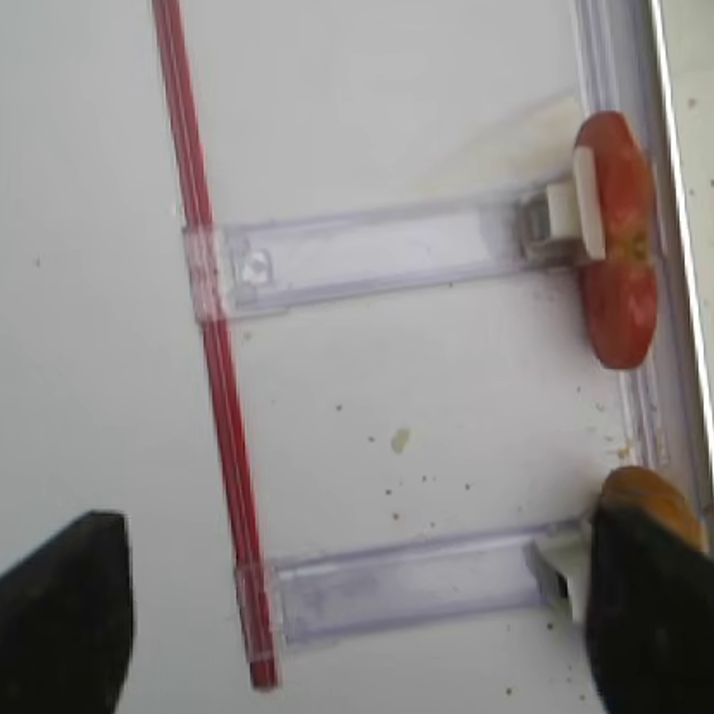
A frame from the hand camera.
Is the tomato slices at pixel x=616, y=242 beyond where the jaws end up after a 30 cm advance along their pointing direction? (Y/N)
N
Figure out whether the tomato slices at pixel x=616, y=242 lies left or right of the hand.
right
